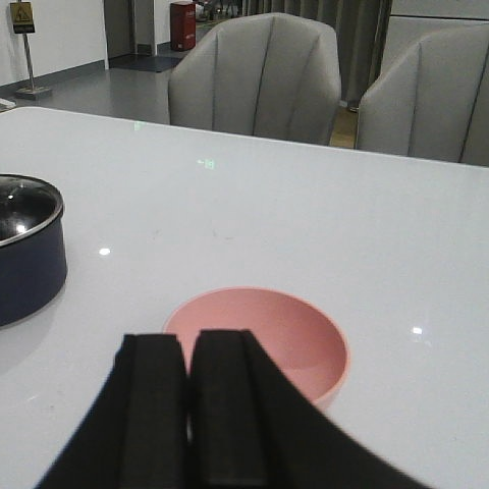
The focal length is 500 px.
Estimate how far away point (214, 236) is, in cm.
62.5
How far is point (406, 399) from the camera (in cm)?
39.3
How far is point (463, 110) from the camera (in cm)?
118.2
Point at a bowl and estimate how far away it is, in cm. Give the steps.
Location: (295, 333)
Endpoints: (174, 311), (348, 364)
Apparent size = sqrt((348 - 174)**2 + (364 - 311)**2) = 182 px
Actual size ~ 13.3 cm
Distance = focal length * actual size / apparent size = 500 * 13.3 / 182 = 36.5 cm
